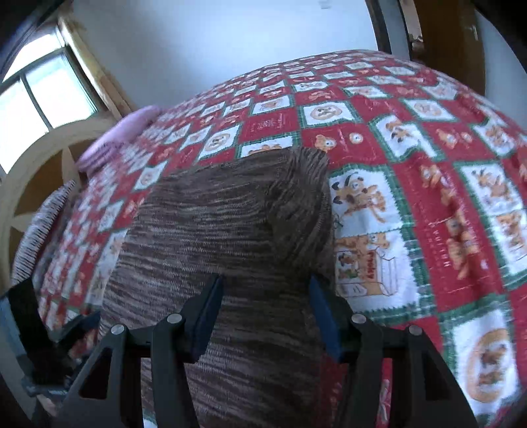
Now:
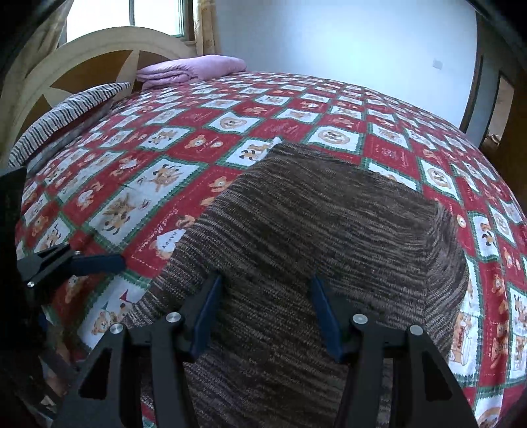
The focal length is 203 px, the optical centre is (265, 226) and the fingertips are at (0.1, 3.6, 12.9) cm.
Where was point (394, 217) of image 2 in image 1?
[238, 190]
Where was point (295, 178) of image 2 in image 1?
[161, 201]
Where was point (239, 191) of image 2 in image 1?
[130, 233]
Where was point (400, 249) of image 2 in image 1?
[242, 218]
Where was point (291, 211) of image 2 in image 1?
[158, 228]
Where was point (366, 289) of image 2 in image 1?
[218, 263]
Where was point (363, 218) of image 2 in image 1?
[211, 208]
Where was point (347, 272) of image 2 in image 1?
[201, 253]
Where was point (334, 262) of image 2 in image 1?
[190, 249]
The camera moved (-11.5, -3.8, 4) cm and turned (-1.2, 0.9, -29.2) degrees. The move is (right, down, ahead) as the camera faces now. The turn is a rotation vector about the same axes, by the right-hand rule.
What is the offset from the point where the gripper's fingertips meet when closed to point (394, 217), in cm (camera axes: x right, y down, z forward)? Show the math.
Match in image 1: (238, 190)
Lens distortion: too large to triangulate
Depth ≈ 15.0 cm
Right of the camera ≈ 11.2 cm
Down from the camera ≈ -0.8 cm
Offset = (right, down, depth) − fingertips = (11.2, -0.8, 15.0) − (0.1, 3.6, 12.9) = (11.1, -4.4, 2.1) cm
Between the fingers? no
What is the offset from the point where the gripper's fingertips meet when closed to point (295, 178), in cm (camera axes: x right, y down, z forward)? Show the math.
Match in image 1: (161, 201)
Lens distortion: too large to triangulate
Depth ≈ 16.4 cm
Right of the camera = (x − centre x) × depth ÷ focal length = (295 − 265) × 16.4 ÷ 203 = 2.4 cm
Down from the camera = (y − centre y) × depth ÷ focal length = (178 − 226) × 16.4 ÷ 203 = -3.9 cm
Offset = (right, down, depth) − fingertips = (2.4, -3.9, 16.4) − (0.1, 3.6, 12.9) = (2.3, -7.5, 3.5) cm
Between the fingers? no
